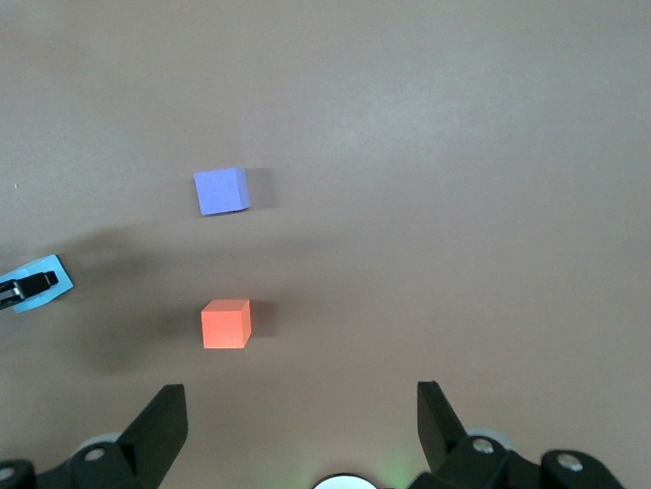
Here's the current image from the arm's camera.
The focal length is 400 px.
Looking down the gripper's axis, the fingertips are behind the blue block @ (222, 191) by 16.4 inches.
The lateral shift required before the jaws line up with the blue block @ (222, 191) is 5.4 inches left.
